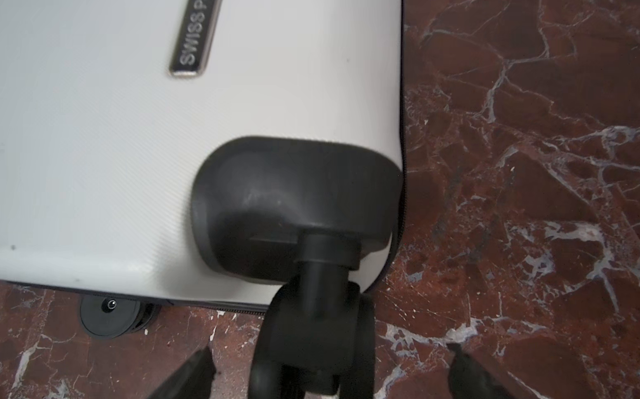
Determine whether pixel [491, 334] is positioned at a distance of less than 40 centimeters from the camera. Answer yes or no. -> Yes.
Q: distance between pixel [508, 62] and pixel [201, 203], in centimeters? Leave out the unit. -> 39
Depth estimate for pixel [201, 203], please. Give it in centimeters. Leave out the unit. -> 10
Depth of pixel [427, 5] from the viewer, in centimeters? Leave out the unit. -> 37
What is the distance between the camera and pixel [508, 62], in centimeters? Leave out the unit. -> 33
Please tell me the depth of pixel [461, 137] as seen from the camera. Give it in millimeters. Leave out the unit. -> 313
